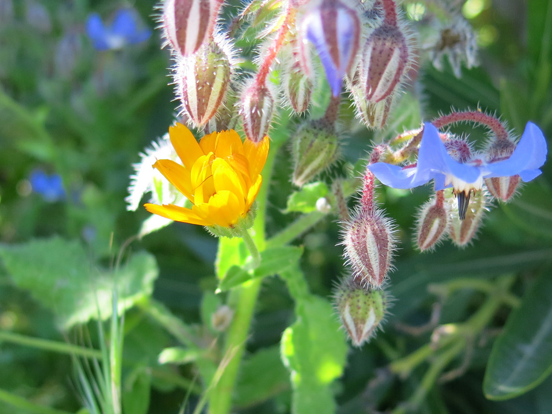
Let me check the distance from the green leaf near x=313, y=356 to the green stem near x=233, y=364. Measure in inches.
0.6 inches
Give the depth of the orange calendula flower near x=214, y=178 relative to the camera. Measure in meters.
0.137 meters
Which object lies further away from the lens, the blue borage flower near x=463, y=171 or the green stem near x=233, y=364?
the green stem
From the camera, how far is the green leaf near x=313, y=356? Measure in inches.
6.2 inches
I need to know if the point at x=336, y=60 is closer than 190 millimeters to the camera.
yes
